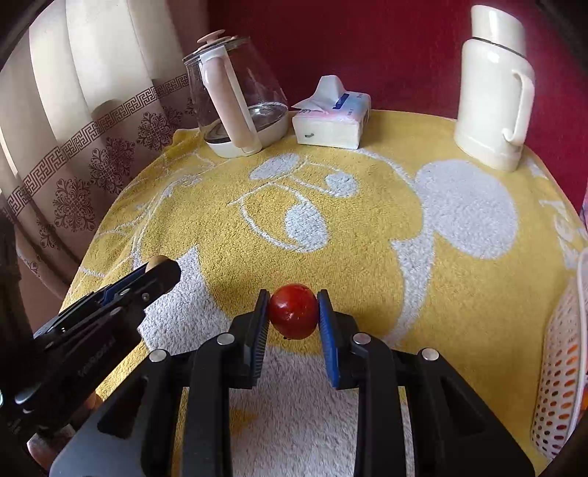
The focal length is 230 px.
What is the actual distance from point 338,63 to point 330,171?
0.65 meters

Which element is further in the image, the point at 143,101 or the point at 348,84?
the point at 348,84

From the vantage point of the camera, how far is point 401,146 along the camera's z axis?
10.43 inches

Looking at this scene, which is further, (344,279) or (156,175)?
(156,175)

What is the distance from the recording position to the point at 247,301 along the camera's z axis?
0.17 meters

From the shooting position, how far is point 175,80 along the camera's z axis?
0.57 m

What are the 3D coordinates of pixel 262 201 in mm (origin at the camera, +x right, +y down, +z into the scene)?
(-30, -42, 236)

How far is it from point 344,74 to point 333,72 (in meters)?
0.04

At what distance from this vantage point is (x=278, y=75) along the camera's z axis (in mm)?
704

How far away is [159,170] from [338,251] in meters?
0.35

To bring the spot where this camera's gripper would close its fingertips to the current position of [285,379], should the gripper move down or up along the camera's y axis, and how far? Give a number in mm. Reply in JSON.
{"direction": "down", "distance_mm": 54}

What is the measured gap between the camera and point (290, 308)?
10.8 centimetres

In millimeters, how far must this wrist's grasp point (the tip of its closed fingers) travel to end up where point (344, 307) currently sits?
44

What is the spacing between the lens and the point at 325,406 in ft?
0.36

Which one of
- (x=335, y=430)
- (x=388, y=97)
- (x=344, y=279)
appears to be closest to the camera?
(x=335, y=430)

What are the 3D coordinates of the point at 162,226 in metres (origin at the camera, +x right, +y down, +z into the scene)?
(-0.160, -0.018, 0.249)

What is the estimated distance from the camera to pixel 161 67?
19.18 inches

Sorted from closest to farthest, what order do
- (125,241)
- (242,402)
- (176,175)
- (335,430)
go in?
(335,430) < (242,402) < (125,241) < (176,175)

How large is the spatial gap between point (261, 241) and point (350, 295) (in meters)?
0.09

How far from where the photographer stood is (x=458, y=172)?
0.21 m

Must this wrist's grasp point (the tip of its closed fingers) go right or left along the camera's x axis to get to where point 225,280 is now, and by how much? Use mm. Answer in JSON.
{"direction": "left", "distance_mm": 58}

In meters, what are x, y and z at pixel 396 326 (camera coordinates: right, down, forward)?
(0.071, 0.058, 0.134)

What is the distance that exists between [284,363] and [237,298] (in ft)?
0.22

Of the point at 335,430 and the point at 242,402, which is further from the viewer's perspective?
the point at 242,402

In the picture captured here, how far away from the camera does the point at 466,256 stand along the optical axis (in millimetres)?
150

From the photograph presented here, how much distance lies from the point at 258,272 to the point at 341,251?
7.1 cm

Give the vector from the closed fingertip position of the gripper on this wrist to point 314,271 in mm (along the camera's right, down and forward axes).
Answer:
(17, -13, 47)
